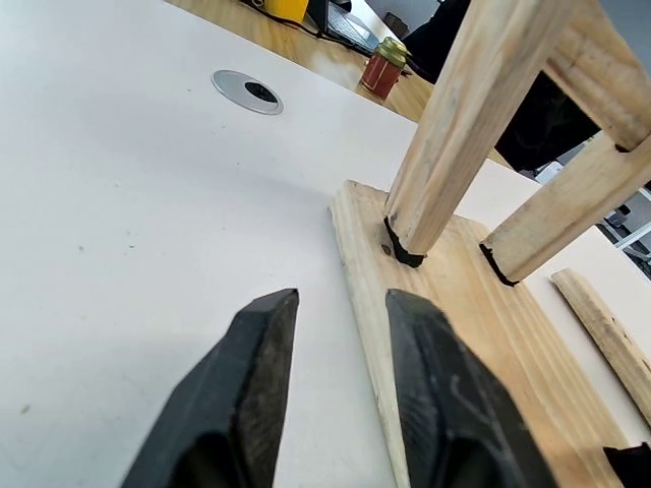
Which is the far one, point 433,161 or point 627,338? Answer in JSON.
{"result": "point 627,338"}

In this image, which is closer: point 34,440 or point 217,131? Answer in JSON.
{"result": "point 34,440"}

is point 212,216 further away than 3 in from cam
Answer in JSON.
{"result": true}

